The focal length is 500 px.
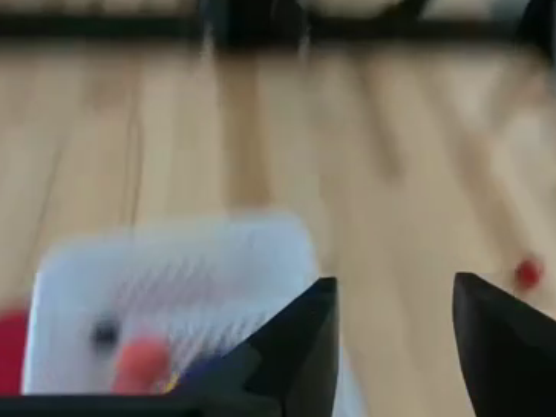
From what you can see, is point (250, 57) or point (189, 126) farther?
point (250, 57)

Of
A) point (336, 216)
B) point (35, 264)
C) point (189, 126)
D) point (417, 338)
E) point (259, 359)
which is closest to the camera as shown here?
point (259, 359)

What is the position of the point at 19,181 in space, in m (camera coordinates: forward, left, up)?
(0.467, 0.223, 0.023)

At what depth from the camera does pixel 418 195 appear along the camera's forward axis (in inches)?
18.57

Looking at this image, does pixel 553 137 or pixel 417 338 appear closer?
pixel 417 338

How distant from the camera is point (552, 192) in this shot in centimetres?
48.1

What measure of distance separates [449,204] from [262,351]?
1.410ft

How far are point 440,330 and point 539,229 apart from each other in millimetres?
162

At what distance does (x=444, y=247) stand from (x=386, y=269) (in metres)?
0.062

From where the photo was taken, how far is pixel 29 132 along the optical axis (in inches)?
20.07

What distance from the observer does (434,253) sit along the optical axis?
0.426 meters

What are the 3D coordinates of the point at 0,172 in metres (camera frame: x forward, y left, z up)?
(0.473, 0.241, 0.032)

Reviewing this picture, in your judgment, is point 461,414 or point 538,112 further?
point 538,112

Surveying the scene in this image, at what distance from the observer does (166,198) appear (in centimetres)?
46.0

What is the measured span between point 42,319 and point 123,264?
6.5cm

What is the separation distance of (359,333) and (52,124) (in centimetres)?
36.1

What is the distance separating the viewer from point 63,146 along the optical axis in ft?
1.637

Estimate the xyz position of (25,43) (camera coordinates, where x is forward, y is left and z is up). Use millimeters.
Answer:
(606, 283, 187)

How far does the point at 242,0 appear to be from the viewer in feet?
1.886

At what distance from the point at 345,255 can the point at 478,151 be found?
214 millimetres

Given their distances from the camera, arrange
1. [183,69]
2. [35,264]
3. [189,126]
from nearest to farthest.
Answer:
[35,264], [189,126], [183,69]

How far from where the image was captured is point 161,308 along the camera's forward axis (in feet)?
1.242

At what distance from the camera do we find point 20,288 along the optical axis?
0.396 m
